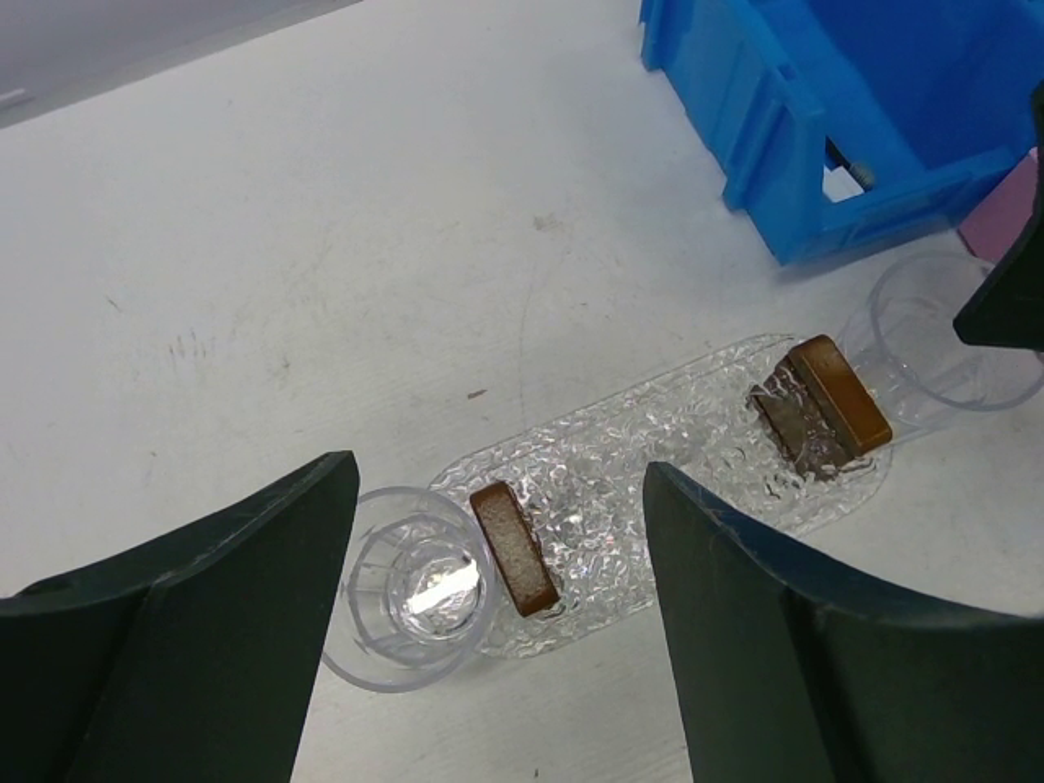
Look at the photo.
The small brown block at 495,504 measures 1.8 cm across.
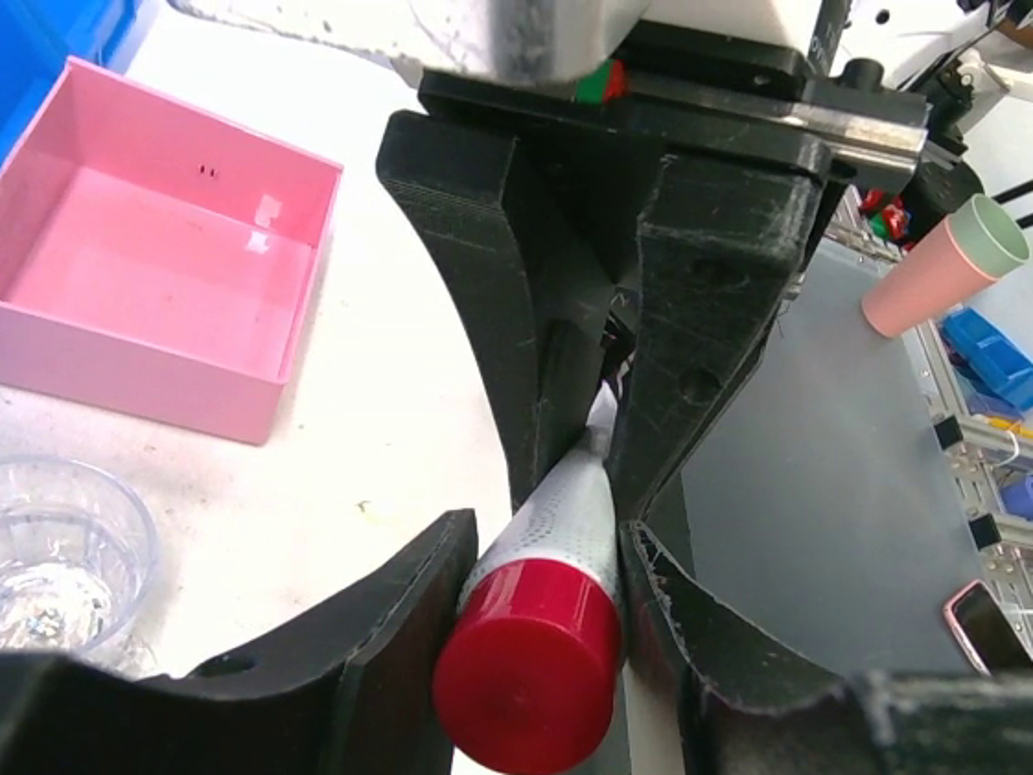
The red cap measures 2.5 cm across.
